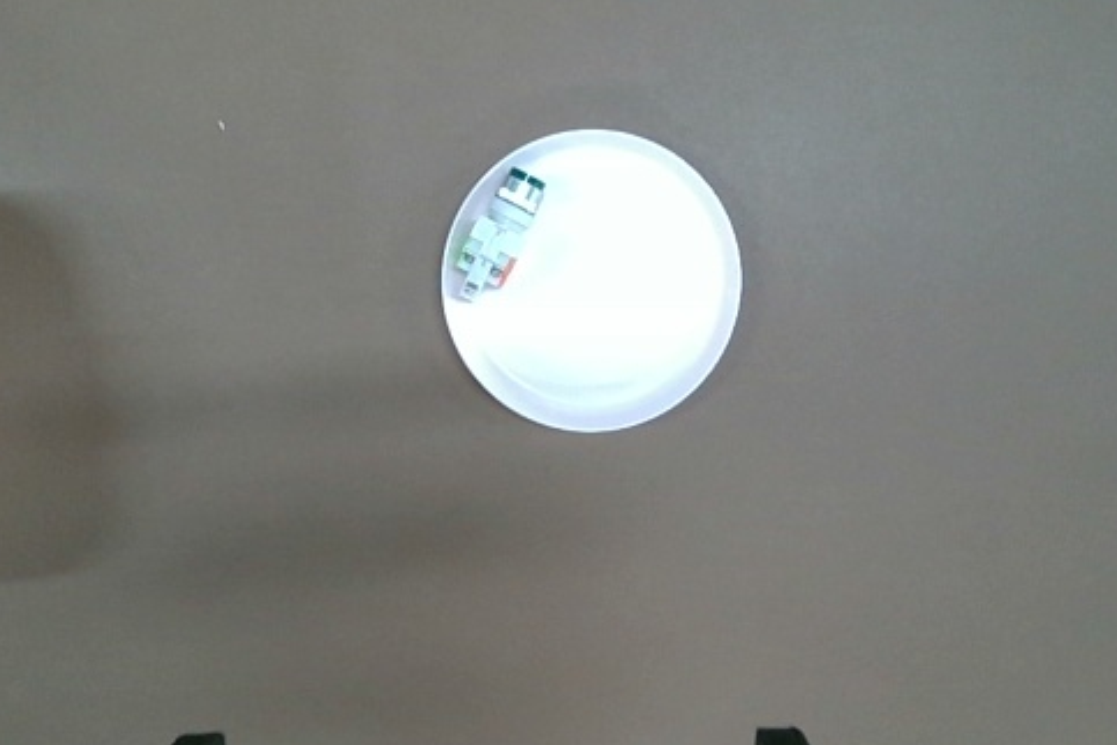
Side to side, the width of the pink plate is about 18.5cm.
